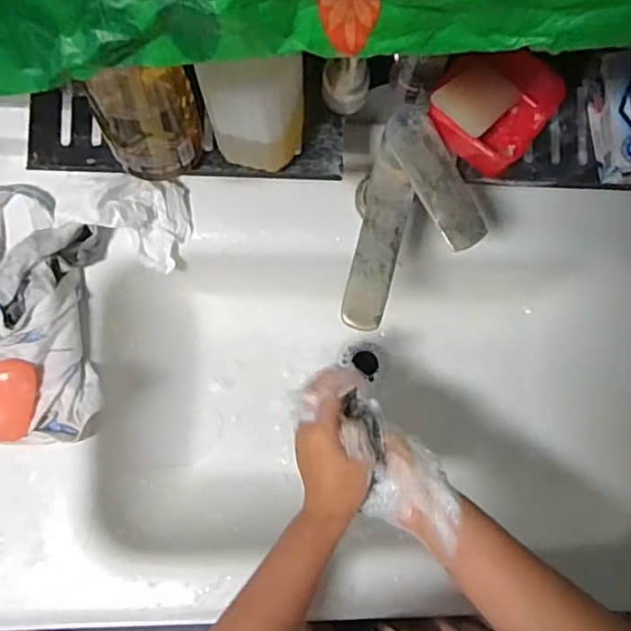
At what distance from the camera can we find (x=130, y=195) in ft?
1.908

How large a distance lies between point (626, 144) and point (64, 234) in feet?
1.618

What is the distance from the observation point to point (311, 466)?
1.615 ft

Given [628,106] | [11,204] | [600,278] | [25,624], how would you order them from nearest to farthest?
[628,106] < [25,624] < [11,204] < [600,278]

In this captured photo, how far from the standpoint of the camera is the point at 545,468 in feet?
2.274

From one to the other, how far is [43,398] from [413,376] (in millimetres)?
431

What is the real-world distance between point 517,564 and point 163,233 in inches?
17.79

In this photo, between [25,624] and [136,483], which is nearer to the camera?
[25,624]

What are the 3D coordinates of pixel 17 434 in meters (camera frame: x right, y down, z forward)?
(-0.281, 0.114, 0.558)

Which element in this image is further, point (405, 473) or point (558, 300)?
point (558, 300)

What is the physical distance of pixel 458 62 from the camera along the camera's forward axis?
468mm

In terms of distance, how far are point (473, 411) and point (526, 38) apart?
55.2cm

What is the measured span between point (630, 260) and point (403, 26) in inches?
20.33

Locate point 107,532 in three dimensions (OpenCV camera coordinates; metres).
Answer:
(-0.205, 0.216, 0.569)

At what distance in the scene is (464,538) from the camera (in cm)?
45.1

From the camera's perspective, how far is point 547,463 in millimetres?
693

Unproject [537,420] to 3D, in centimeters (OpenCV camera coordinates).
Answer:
(27.8, 13.2, 70.7)

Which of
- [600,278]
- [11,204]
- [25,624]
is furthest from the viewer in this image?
[600,278]

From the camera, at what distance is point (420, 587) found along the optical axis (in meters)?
0.549

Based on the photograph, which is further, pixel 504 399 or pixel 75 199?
pixel 504 399

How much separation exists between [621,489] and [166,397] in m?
0.539

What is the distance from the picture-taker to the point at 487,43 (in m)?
0.260

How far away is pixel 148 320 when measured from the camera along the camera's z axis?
0.662m
